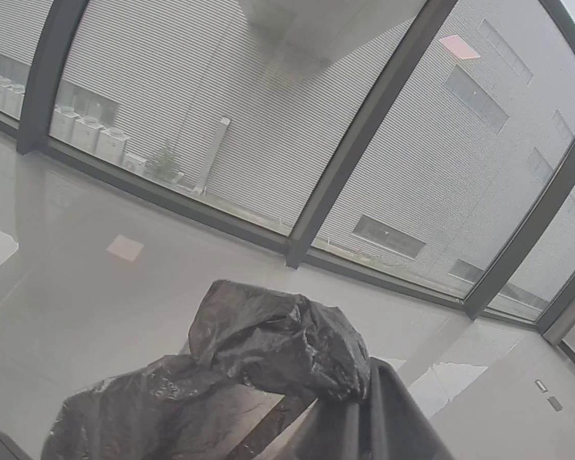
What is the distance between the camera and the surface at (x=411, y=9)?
The depth is 84.7 centimetres.

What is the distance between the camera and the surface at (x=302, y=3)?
The depth is 87.3 centimetres.

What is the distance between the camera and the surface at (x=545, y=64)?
The depth is 85.9 centimetres.

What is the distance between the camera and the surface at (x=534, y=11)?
The depth is 73.6 centimetres.

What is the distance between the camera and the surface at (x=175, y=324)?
The depth is 77.4 centimetres.

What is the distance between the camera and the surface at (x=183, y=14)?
The depth is 90.4 centimetres.

